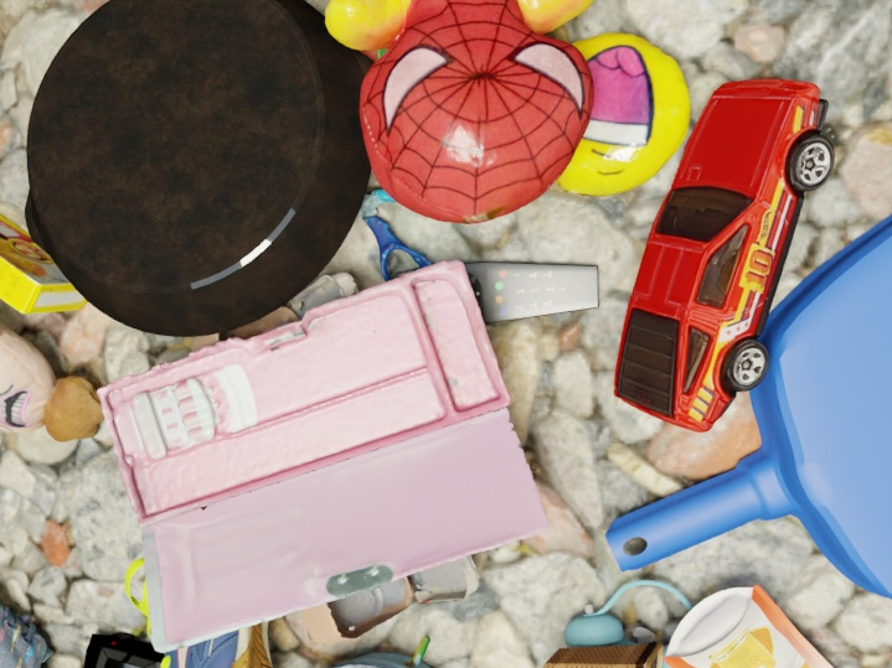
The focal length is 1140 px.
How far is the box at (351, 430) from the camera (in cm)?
65.6
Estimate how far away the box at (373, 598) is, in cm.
71.4
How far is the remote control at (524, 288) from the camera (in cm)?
70.4
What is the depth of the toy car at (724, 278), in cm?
62.4
